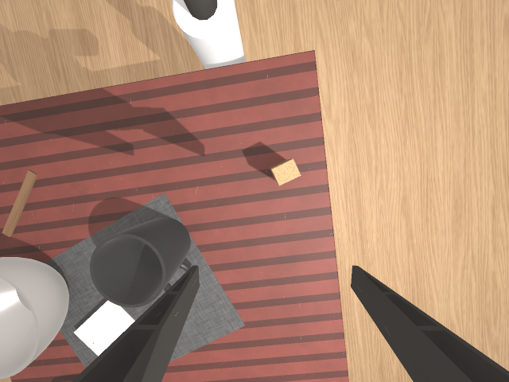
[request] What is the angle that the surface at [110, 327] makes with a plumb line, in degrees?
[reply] 90°.
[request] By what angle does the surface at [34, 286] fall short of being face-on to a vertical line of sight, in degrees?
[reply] 85°.
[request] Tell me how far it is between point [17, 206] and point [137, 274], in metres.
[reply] 0.26 m.
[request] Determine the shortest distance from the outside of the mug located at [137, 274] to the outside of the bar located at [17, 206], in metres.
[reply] 0.20 m.
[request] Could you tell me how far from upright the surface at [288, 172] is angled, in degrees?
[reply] 90°.
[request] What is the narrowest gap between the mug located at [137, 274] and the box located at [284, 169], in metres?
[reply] 0.17 m.
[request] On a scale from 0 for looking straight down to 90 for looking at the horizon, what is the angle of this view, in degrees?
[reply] 8°.
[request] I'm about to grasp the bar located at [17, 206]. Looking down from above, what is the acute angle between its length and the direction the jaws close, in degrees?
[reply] 60°.
